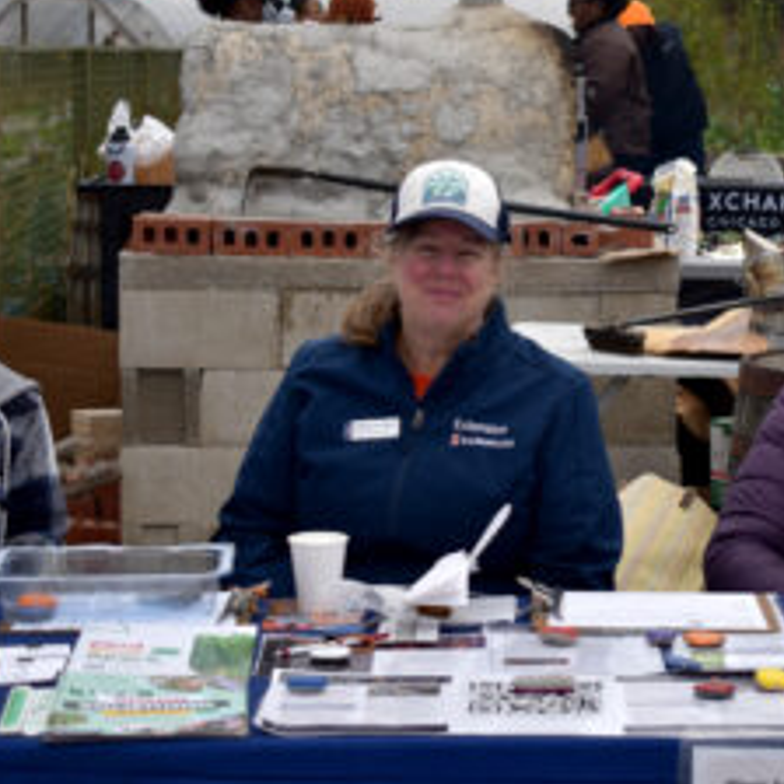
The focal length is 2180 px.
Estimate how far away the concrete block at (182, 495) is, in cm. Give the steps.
Endpoints: (119, 461), (241, 461)
Physical span ≈ 35.6 cm
Apparent span = 241 − 119 = 122 px
Depth = focal length × physical span ÷ apparent span = 2180 × 35.6 ÷ 122 = 636.1 cm
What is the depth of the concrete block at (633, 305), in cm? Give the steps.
Endpoints: (600, 307), (676, 306)
Physical span ≈ 22.6 cm
Apparent span = √((676 − 600)² + (307 − 306)²) = 76 px
Depth = focal length × physical span ÷ apparent span = 2180 × 22.6 ÷ 76 = 648.3 cm
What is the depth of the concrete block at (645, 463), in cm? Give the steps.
Endpoints: (610, 464), (677, 459)
Physical span ≈ 19.7 cm
Apparent span = √((677 − 610)² + (464 − 459)²) = 67 px
Depth = focal length × physical span ÷ apparent span = 2180 × 19.7 ÷ 67 = 641.0 cm
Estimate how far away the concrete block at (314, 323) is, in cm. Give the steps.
Endpoints: (281, 298), (357, 298)
Physical span ≈ 21.9 cm
Apparent span = 357 − 281 = 76 px
Depth = focal length × physical span ÷ apparent span = 2180 × 21.9 ÷ 76 = 628.2 cm
